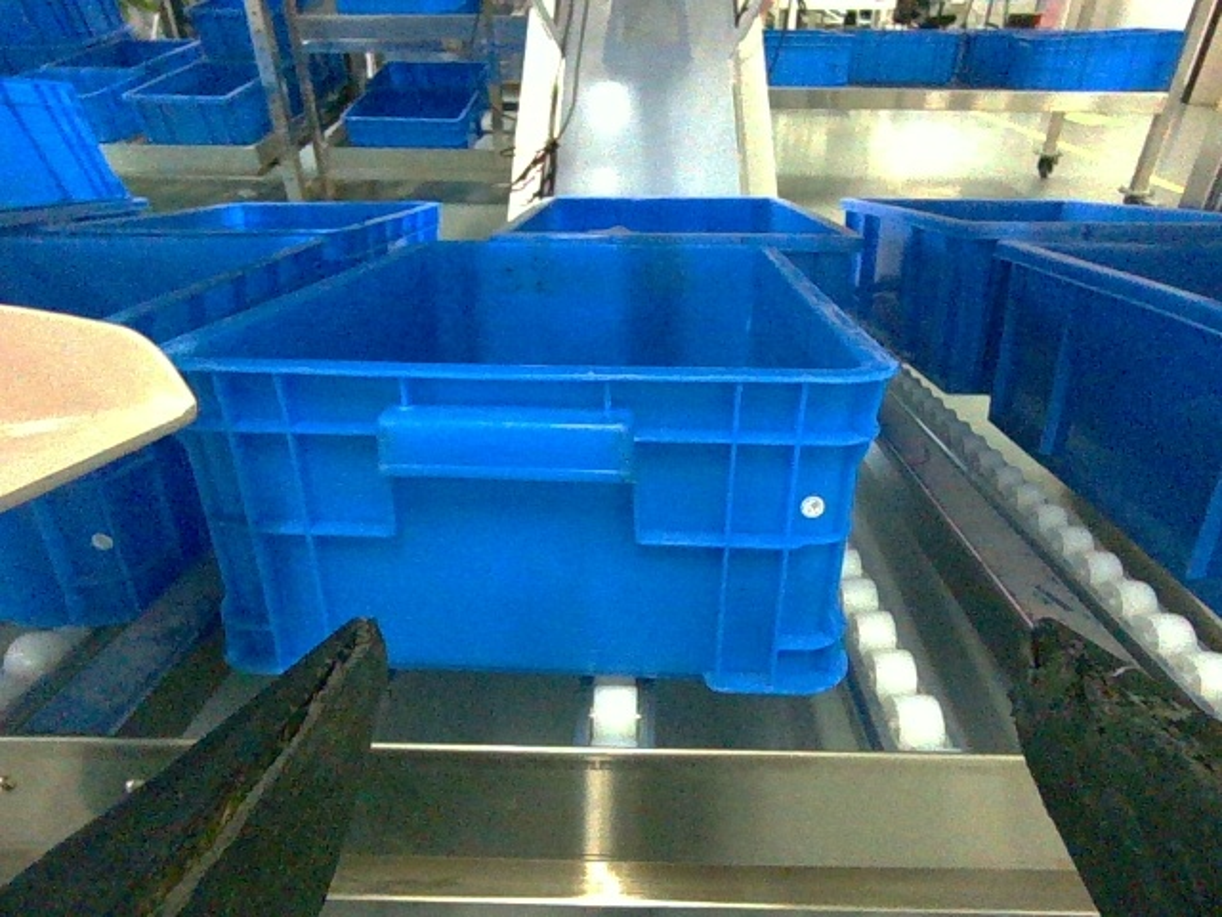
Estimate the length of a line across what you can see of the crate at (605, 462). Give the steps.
Physical size ≈ 28.9 cm
Endpoints: (187, 446), (853, 473)
Size in pixels = √((853 - 187)² + (473 - 446)²) = 667 px
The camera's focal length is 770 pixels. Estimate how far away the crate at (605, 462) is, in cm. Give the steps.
Depth = focal length · physical size / size in pixels = 770 · 28.9 / 667 = 33.4 cm
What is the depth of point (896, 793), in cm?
32.2
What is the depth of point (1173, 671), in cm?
43.2
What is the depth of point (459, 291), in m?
0.717
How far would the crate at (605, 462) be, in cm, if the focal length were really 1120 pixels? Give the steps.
Depth = focal length · physical size / size in pixels = 1120 · 28.9 / 667 = 48.5 cm
